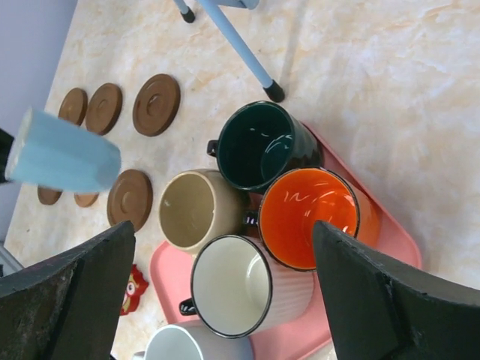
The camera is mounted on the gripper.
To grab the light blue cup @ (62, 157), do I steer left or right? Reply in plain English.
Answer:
I'd say left.
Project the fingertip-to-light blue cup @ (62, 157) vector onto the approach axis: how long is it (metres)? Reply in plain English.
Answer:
That'd be 0.171 m.
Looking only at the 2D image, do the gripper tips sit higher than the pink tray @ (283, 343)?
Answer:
Yes.
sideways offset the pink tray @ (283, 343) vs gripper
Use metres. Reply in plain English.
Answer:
0.059 m right, approximately.
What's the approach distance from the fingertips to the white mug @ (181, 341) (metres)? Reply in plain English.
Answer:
Around 0.009 m to go.
